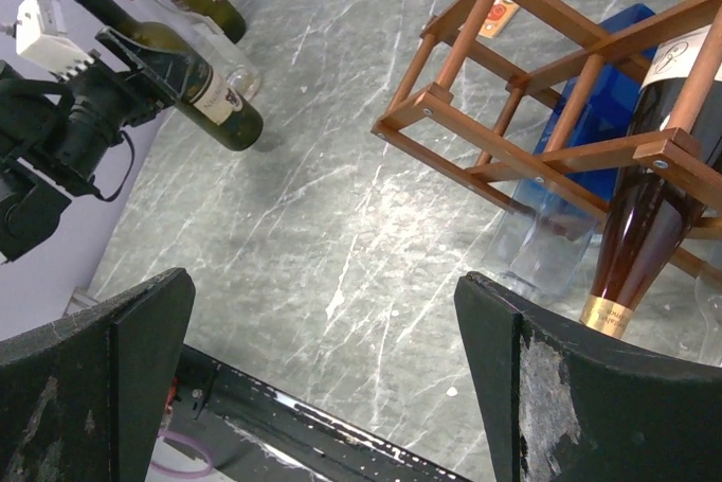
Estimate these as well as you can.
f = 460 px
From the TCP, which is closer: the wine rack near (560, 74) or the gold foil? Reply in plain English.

Looking at the wine rack and the gold foil, the one closer to the robot's fingers is the gold foil.

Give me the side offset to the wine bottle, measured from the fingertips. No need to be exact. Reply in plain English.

The lateral move that lines the hand up with the wine bottle is 23 centimeters right.

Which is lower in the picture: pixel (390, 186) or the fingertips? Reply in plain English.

The fingertips are lower in the picture.

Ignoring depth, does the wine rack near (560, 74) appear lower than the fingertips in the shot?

No.

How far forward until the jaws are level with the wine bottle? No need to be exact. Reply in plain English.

Projected onto the approach axis, the distance from the fingertips to the wine bottle comes to 14 centimeters.

